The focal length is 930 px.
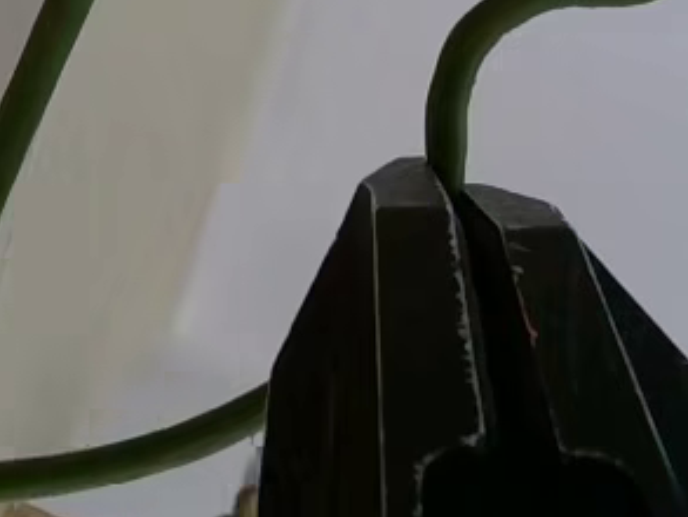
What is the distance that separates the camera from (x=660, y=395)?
2.58 inches

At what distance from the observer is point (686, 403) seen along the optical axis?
0.215 ft

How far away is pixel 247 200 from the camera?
735mm

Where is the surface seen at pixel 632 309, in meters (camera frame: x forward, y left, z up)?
(0.071, -0.022, -0.004)

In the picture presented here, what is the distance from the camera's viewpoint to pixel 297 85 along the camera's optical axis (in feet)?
2.304

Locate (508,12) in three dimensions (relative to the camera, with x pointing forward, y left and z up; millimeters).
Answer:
(99, -18, 27)

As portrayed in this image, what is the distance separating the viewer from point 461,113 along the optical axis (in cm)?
9.6

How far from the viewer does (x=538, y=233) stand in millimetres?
75

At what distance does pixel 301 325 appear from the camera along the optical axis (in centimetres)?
7.4

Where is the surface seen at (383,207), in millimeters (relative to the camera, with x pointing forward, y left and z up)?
(79, -3, 4)

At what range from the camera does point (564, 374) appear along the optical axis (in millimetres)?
65

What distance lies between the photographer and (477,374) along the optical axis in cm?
6.5
